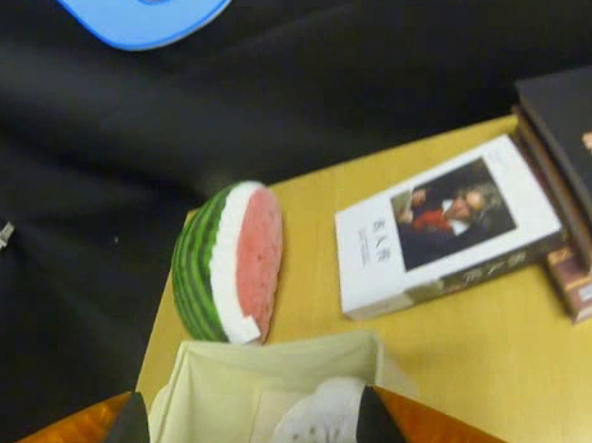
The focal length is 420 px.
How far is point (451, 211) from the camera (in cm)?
45.6
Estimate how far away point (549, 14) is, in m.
0.478
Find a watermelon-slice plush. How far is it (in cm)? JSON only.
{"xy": [226, 250], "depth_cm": 53.8}
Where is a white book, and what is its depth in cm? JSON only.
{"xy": [460, 225], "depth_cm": 43.5}
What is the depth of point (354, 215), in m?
0.570
